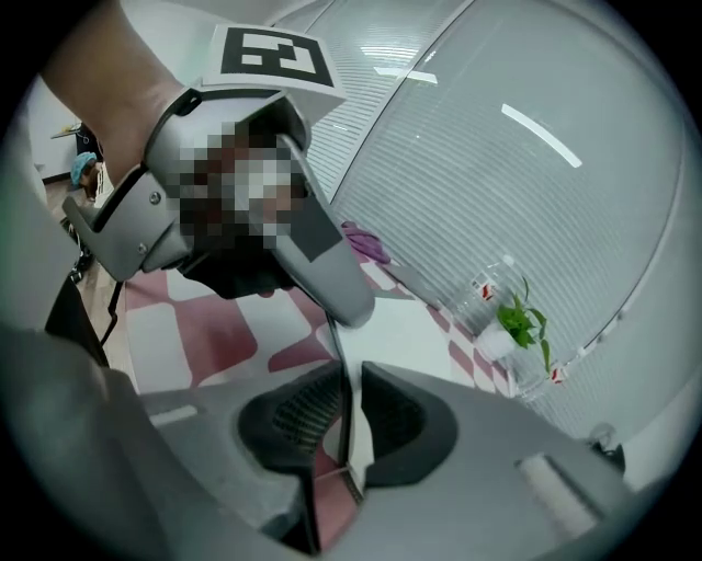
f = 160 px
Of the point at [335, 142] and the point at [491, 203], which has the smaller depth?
The point at [491, 203] sits closer.
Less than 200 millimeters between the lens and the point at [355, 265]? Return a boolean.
true
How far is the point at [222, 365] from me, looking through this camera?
111 millimeters.
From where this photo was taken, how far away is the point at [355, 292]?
Maybe 103 millimeters.
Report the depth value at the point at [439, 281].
Somewhere near 511 millimeters.
